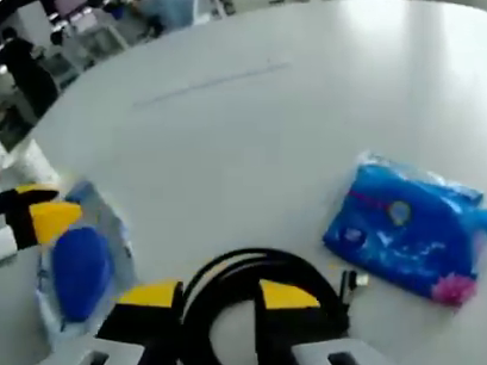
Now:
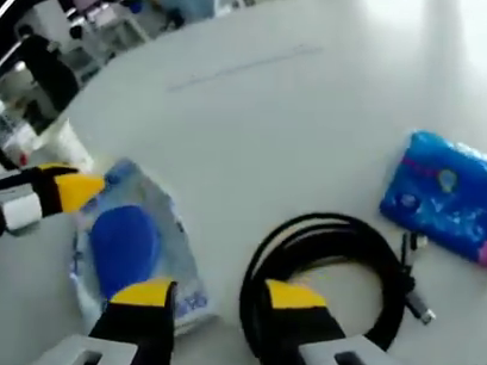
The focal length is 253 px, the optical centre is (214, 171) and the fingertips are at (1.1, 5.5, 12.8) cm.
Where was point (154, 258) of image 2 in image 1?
[104, 281]
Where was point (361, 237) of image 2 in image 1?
[297, 273]
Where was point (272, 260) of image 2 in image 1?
[206, 292]
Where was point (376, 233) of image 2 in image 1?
[314, 269]
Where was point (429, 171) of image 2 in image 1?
[379, 203]
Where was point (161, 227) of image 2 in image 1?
[112, 250]
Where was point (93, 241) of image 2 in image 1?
[54, 261]
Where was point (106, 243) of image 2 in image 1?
[65, 264]
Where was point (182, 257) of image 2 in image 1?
[129, 282]
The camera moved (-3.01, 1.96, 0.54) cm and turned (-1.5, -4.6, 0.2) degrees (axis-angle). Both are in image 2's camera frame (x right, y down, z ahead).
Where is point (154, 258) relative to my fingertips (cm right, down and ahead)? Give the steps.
Match in image 1: (104, 281)
Lens distortion: too large to triangulate
Depth ≈ 19.3 cm
Right of the camera ≈ -4.9 cm
Down from the camera ≈ 7.1 cm
From the fingertips = (right, down, depth) - fingertips = (-4.9, 7.1, 19.3) - (1.1, 5.5, 12.8) = (-6.0, 1.6, 6.5) cm
If I closed now, would that point be between the fingertips? no
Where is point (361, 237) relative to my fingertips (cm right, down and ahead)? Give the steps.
Match in image 1: (297, 273)
Lens distortion: too large to triangulate
Depth ≈ 14.4 cm
Right of the camera ≈ 9.8 cm
Down from the camera ≈ 4.5 cm
From the fingertips = (right, down, depth) - fingertips = (9.8, 4.5, 14.4) - (1.1, 5.5, 12.8) = (8.7, -1.0, 1.6) cm
If I closed now, would that point be between the fingertips? no
